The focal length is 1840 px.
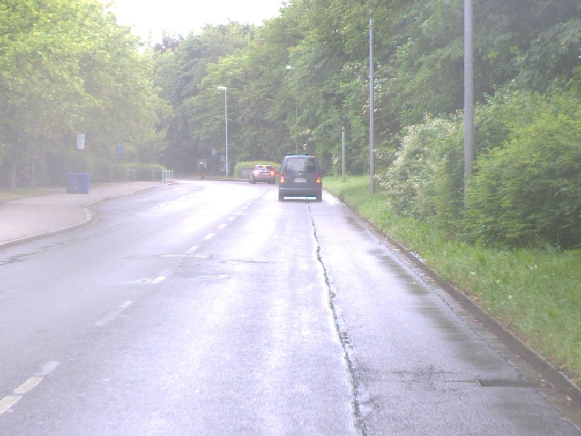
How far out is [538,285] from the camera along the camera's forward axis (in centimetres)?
1758

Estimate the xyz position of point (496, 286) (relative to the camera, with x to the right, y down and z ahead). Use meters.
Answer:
(2.13, 0.70, 19.00)

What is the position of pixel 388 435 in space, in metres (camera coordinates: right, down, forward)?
(0.56, 1.22, 10.42)

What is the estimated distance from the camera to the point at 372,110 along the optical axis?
68298mm

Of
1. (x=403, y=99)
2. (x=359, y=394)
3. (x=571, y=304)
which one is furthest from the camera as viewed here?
(x=403, y=99)

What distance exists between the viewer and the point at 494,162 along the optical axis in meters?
27.0

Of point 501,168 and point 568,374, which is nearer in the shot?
point 568,374

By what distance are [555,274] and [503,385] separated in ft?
16.7

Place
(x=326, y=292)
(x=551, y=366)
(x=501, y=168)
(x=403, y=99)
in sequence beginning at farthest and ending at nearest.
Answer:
(x=403, y=99)
(x=501, y=168)
(x=326, y=292)
(x=551, y=366)

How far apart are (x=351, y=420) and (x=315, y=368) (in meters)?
2.34

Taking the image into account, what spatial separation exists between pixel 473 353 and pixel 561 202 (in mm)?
7470

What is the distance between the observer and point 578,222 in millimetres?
22357

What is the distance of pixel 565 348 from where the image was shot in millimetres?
13333

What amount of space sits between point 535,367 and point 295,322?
384 centimetres

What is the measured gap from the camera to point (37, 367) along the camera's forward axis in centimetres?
1322

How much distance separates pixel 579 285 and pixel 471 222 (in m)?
11.2

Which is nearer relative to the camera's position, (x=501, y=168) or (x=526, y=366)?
(x=526, y=366)

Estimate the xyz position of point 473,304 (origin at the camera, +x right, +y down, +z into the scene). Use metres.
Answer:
(1.96, 0.92, 19.62)

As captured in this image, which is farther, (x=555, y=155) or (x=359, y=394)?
(x=555, y=155)

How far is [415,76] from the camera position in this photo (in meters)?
65.1

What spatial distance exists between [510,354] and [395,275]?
911 centimetres

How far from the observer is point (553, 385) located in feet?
42.4

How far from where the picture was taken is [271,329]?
1639cm
